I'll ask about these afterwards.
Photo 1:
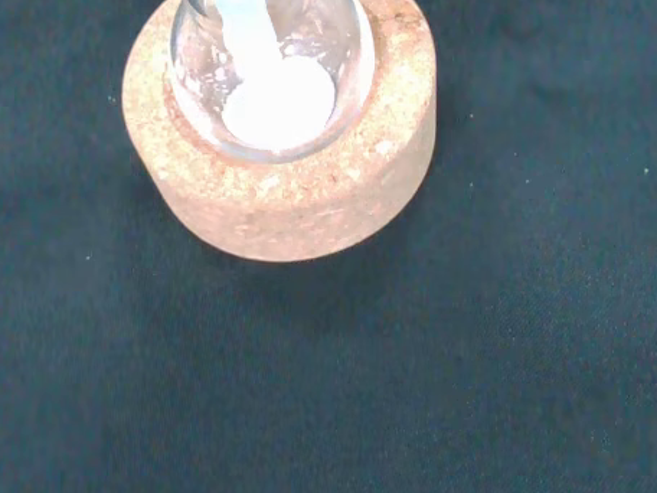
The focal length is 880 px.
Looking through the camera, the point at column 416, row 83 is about twenty-one centimetres away.
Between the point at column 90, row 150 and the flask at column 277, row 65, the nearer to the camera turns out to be the flask at column 277, row 65.
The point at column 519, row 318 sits twenty-two centimetres from the camera.
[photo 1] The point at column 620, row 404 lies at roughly twenty centimetres from the camera.
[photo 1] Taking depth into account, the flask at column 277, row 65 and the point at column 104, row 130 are seven centimetres apart.
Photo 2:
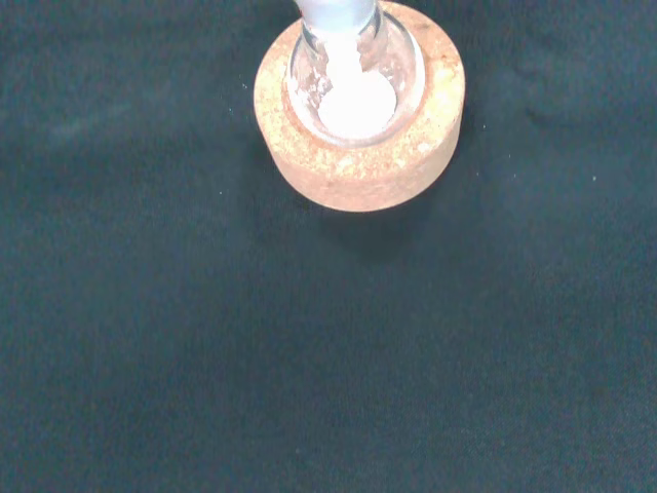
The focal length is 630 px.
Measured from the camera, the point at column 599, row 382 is twenty-two centimetres away.
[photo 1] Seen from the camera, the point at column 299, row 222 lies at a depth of twenty-one centimetres.
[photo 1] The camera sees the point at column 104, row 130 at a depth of twenty-five centimetres.
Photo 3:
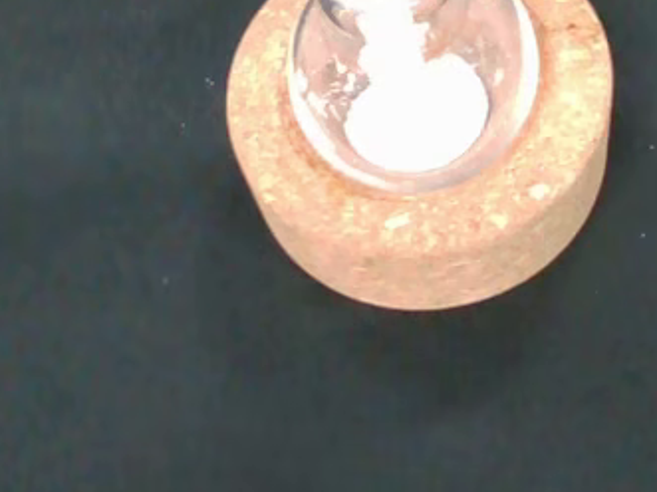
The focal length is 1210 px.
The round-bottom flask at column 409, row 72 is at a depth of twenty-three centimetres.
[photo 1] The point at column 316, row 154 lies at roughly twenty-one centimetres from the camera.
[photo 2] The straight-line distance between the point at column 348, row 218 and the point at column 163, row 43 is twelve centimetres.
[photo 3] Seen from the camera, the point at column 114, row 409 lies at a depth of twenty-six centimetres.
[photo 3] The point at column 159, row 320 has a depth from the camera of twenty-seven centimetres.
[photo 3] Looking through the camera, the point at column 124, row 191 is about twenty-eight centimetres away.
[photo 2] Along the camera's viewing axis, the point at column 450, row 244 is twenty-four centimetres out.
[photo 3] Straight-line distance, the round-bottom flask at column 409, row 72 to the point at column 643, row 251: seven centimetres.
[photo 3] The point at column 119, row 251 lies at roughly twenty-seven centimetres from the camera.
